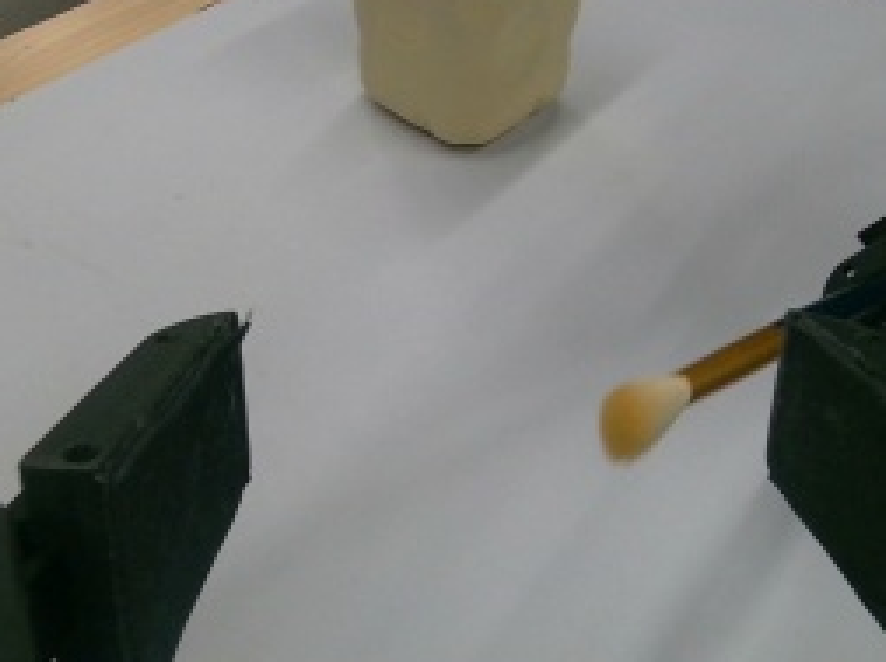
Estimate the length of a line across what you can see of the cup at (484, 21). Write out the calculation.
Real size ≈ 9.5 cm
Opposite edges: (358, 21), (576, 21)
Size in the image = 576 - 358 = 218 px
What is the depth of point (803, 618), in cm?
21.4
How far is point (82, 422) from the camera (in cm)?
7.2
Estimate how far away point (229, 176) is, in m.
0.34
